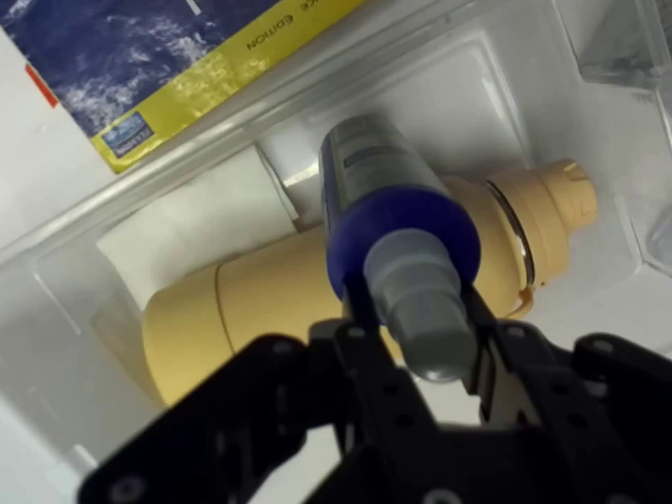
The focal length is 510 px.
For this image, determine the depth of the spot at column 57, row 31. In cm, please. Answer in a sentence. From the lens, the spot at column 57, row 31 is about 24.9 cm away.
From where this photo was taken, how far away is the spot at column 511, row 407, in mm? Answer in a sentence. Looking through the camera, the spot at column 511, row 407 is about 106 mm away.
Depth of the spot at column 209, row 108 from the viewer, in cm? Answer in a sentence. Along the camera's viewing axis, the spot at column 209, row 108 is 26.9 cm out.
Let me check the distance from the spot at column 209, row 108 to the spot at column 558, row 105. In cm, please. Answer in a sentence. Taking depth into account, the spot at column 209, row 108 and the spot at column 558, row 105 are 20.2 cm apart.
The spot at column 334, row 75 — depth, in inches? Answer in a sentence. Looking through the camera, the spot at column 334, row 75 is about 12.1 in away.
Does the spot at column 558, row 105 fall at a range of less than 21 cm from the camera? no
